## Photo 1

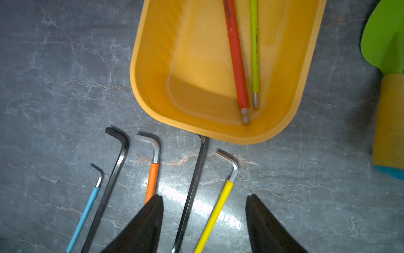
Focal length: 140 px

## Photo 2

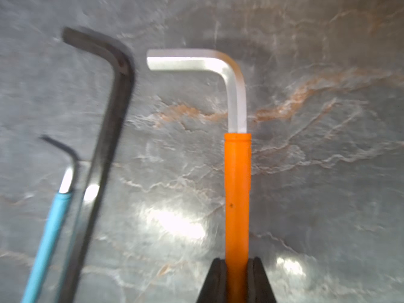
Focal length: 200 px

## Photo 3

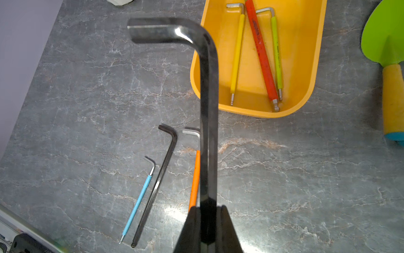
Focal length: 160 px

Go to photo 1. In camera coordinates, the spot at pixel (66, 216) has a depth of 22.6 cm.
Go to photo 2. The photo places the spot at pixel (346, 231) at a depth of 9.9 cm.
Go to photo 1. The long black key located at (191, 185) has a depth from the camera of 19.7 cm.
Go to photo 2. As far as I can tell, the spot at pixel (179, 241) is 12.0 cm from the camera.
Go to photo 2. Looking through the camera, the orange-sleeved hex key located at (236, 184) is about 7.9 cm away.
